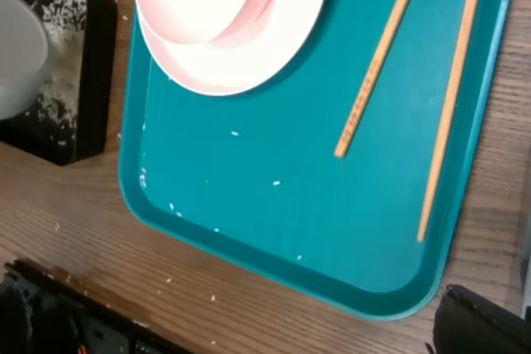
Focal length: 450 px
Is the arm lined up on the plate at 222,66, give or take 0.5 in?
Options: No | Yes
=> No
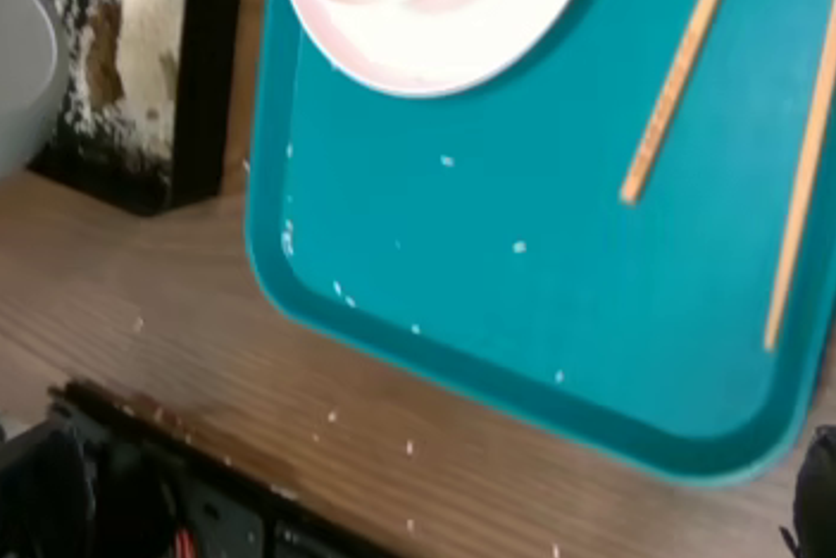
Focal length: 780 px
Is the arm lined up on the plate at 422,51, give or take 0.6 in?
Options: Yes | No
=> No
